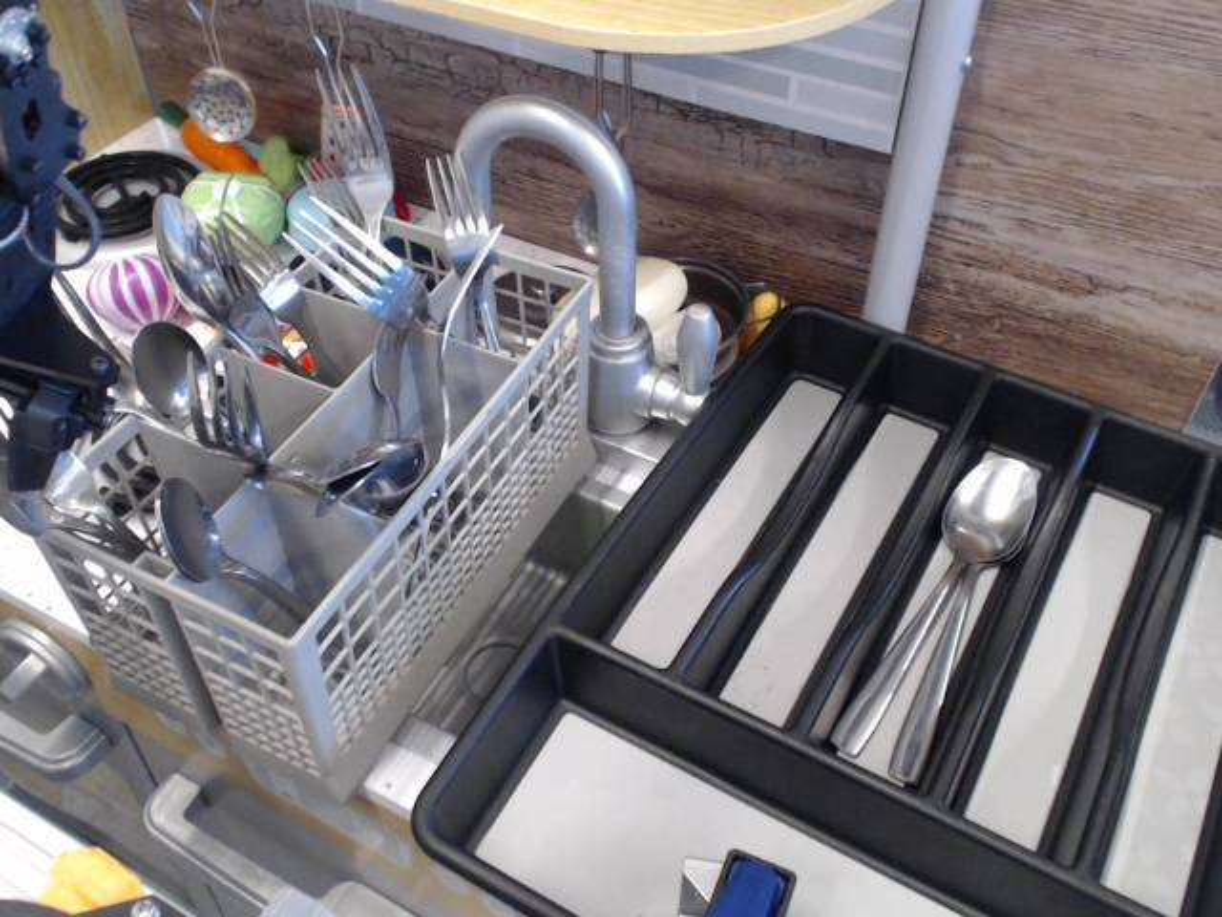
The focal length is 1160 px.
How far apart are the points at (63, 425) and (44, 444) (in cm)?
0.9
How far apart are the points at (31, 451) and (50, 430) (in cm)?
1.7
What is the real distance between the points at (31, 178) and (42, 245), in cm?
5.5
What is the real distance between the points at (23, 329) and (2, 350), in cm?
1.1
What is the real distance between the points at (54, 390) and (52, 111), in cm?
9.6
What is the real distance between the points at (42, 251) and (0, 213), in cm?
4.3
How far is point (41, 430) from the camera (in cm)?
37.4
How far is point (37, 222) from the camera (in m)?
0.357
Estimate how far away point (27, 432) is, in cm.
37.6
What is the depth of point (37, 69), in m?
0.296
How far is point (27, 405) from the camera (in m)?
0.373
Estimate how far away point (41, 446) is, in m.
0.380
